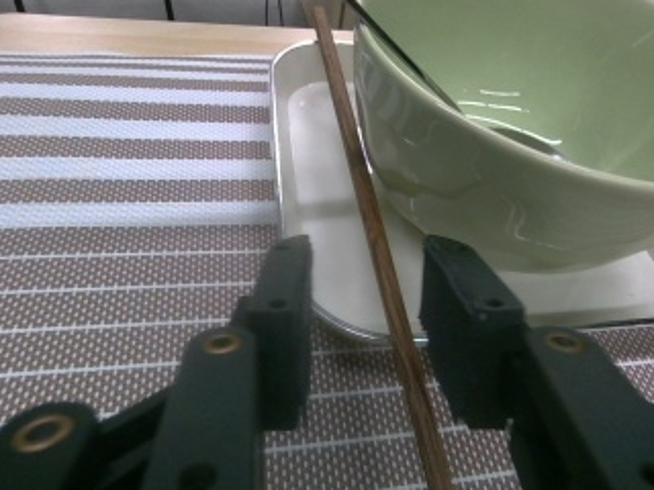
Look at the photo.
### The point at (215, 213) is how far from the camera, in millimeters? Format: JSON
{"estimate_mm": 159}

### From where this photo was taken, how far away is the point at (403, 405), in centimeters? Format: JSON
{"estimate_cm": 12.6}

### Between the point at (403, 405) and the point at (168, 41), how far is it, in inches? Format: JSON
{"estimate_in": 9.6}

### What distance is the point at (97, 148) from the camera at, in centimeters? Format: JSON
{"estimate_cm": 17.0}

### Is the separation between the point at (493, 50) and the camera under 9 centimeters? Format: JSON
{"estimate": false}

